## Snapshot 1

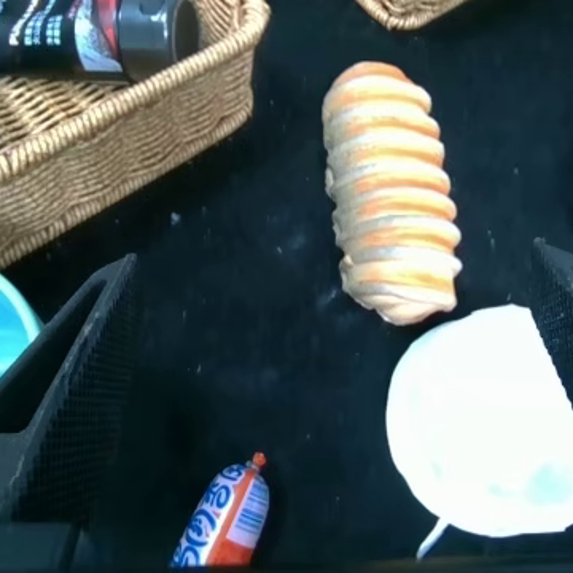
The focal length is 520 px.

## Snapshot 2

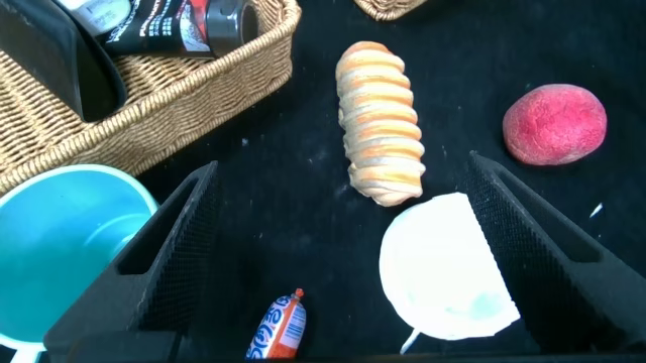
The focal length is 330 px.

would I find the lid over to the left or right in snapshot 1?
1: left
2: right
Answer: 1
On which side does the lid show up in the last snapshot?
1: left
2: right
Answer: 2
